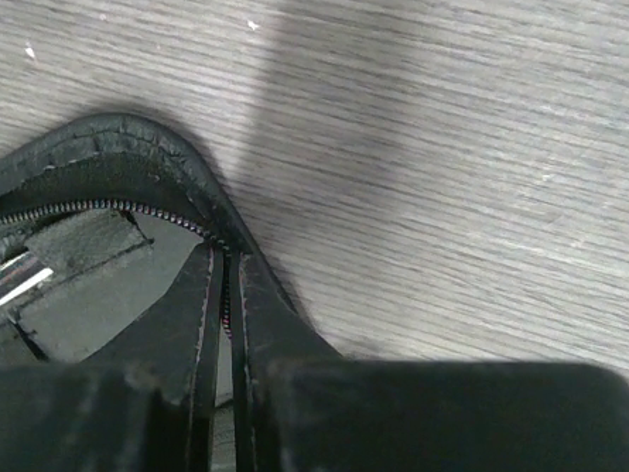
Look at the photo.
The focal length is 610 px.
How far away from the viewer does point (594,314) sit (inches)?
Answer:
Estimated at 5.9 in.
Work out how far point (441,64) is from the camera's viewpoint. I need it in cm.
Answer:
Approximately 12.7 cm.
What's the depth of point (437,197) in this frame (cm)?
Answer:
Maybe 14.1 cm.
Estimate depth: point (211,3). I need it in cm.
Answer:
About 12.7 cm from the camera.
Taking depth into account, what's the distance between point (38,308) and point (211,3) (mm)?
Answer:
103 mm
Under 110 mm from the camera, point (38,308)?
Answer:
no
